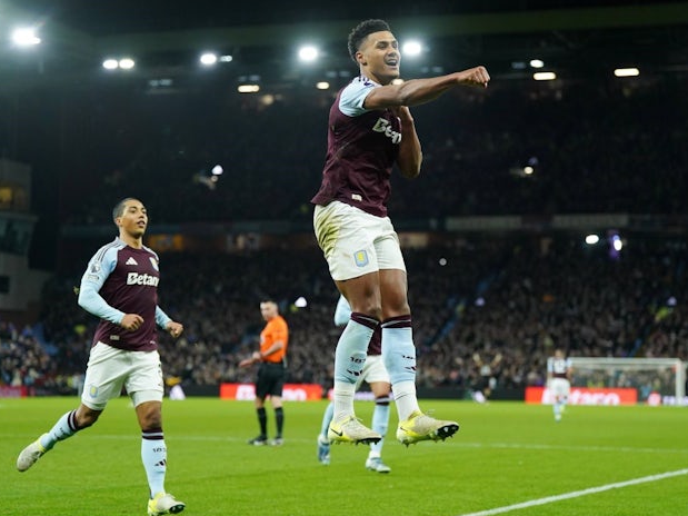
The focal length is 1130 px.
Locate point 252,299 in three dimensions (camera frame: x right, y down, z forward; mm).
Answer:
(-4430, 2026, 55109)

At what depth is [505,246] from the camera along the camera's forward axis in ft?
180

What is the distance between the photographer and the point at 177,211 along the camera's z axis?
56.7 metres

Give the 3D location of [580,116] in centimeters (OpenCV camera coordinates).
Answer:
(1137, -681, 5440)

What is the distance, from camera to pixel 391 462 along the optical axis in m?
15.3

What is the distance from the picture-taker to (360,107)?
22.5 ft

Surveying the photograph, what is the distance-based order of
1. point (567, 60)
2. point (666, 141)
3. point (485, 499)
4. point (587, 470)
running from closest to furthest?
point (485, 499) → point (587, 470) → point (567, 60) → point (666, 141)

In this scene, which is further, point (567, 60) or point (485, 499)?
point (567, 60)

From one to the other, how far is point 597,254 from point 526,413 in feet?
67.0

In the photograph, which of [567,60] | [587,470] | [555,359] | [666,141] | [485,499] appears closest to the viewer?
[485,499]

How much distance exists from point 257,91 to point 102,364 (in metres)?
38.8

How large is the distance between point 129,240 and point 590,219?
41556 millimetres

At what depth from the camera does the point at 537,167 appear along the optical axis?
5369 centimetres

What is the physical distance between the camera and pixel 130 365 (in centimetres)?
1002

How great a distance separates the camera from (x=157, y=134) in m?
59.2

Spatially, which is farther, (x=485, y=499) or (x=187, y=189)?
(x=187, y=189)

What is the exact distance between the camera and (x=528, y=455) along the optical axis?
54.9 ft

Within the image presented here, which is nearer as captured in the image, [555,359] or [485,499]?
[485,499]

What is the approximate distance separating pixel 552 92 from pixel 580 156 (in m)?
4.06

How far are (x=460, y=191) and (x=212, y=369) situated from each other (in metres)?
14.5

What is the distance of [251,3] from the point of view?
35.9 metres

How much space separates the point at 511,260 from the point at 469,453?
37.4m

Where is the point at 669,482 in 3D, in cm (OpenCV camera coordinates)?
(361, 249, 1257)
